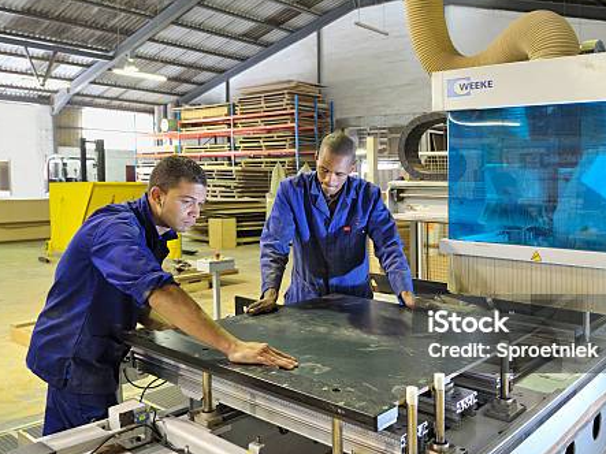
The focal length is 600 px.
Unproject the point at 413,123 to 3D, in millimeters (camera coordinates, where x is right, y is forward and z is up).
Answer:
(573, 3094, 533)

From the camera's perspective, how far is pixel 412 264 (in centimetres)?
388

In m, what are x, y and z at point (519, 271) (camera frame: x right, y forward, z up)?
(0.75, 2.04, -0.15)

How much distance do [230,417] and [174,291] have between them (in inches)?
14.3

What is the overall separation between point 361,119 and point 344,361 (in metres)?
12.7

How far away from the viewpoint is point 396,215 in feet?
9.76

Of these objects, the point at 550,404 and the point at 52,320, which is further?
the point at 52,320

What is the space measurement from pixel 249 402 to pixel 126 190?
6200 mm

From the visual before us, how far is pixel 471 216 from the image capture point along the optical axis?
7.26 ft

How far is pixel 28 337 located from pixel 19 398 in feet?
3.78

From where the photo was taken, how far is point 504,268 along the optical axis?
6.84 ft

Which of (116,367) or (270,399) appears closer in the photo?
(270,399)

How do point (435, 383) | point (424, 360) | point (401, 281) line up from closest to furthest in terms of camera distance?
point (435, 383) < point (424, 360) < point (401, 281)

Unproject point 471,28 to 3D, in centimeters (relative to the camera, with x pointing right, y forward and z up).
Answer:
(341, 1212, 403)

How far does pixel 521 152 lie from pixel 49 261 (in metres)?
8.62

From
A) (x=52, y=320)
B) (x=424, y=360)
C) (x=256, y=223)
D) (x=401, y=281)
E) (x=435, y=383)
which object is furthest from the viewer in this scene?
(x=256, y=223)

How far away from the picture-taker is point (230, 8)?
13.5 m

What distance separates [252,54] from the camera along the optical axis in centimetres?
1557

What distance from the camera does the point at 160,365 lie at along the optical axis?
1.73 m

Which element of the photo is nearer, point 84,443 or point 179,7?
point 84,443

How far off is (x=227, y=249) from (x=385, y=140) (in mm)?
4455

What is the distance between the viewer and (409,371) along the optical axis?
53.5 inches

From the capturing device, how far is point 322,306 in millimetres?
2099
